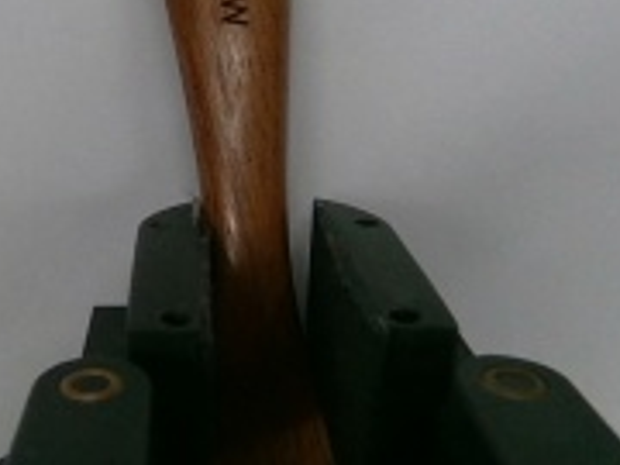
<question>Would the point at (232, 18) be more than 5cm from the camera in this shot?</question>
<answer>Yes.</answer>
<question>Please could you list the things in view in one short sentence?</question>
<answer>I can see a brown wooden handle-like object, dark gripper jaws and a plain grey surface.</answer>
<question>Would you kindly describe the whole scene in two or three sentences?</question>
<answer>A brown wooden object, shaped like a handle, runs from the top of the view down between the two dark jaws of a gripper. There is a dark marking on the wood near the top edge. The background is a plain, pale grey surface.</answer>
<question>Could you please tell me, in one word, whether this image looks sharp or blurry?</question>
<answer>Blurry</answer>
